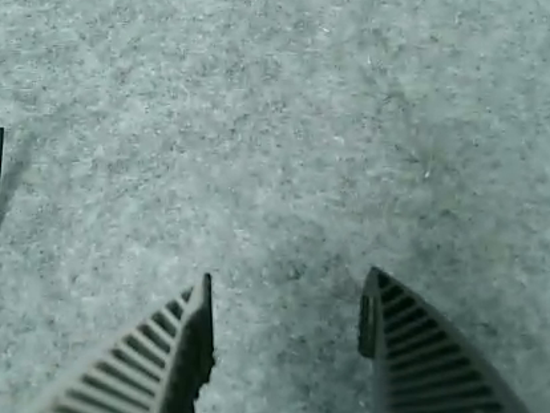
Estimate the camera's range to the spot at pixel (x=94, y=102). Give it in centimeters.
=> 19.0 centimeters.
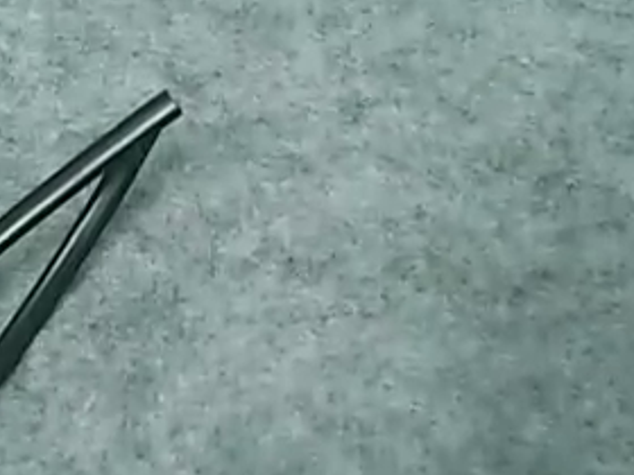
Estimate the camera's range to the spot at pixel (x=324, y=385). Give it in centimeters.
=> 17.1 centimeters.
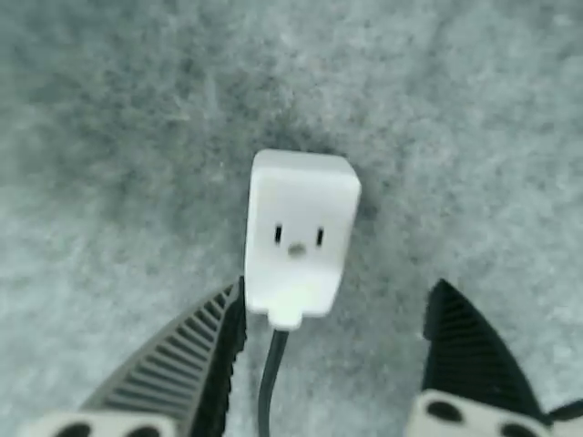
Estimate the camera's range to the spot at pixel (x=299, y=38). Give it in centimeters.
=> 10.4 centimeters.
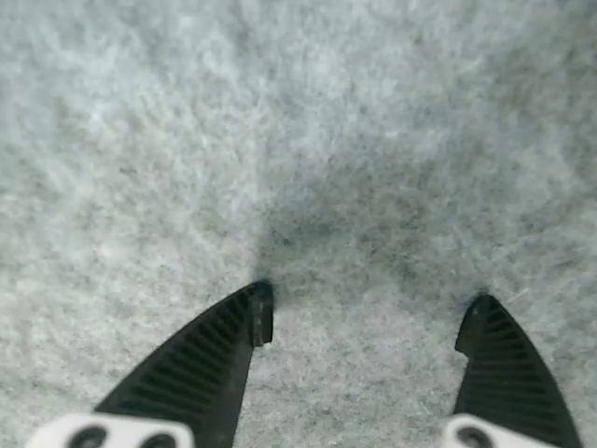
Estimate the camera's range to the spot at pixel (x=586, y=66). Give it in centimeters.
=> 8.9 centimeters.
